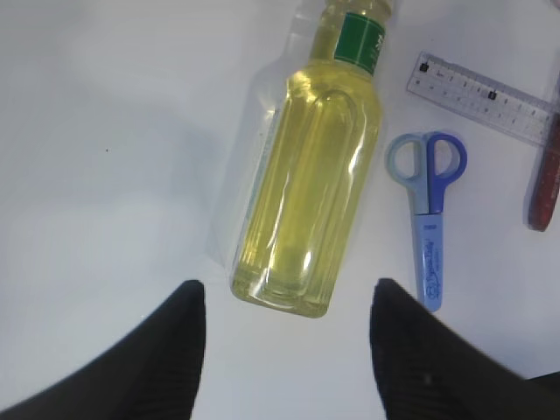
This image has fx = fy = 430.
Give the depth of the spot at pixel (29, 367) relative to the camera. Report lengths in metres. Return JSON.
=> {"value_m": 0.290}
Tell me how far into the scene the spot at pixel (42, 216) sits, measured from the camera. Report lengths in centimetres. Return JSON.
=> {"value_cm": 28.6}
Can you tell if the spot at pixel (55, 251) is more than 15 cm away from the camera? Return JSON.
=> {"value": true}
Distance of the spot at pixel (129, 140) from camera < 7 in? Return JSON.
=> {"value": false}
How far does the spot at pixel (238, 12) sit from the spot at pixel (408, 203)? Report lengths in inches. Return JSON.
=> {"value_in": 6.8}
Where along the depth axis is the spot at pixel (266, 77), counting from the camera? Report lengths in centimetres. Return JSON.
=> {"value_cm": 29.1}
